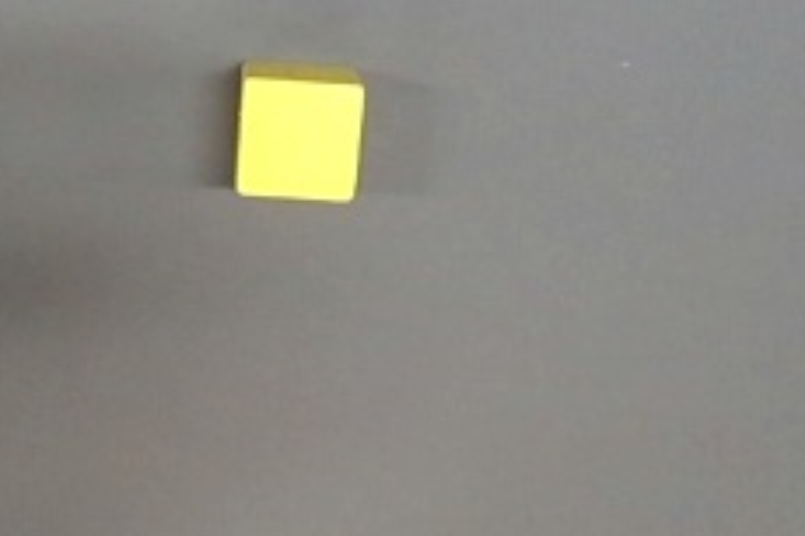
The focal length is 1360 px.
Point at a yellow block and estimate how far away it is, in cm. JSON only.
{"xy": [295, 106], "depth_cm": 55.2}
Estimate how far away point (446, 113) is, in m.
0.60
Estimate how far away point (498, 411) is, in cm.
63.0
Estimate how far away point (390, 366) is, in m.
0.63
